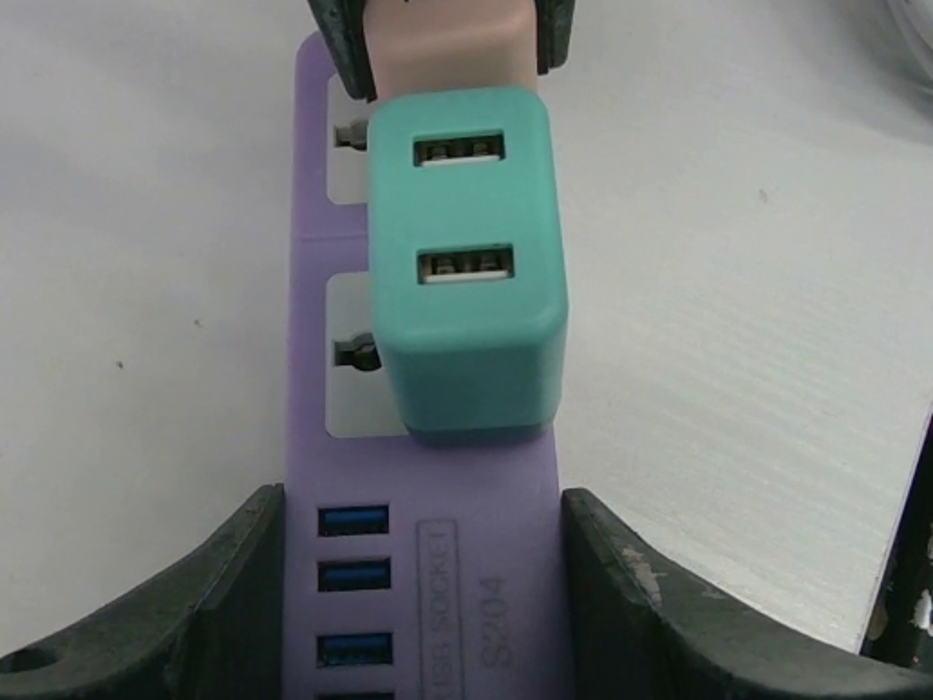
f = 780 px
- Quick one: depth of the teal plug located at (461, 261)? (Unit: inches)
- I'd estimate 4 in.
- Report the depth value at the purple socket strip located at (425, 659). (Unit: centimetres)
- The camera is 13 cm from the purple socket strip located at (425, 659).
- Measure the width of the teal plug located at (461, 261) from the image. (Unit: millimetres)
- Around 25 mm across.
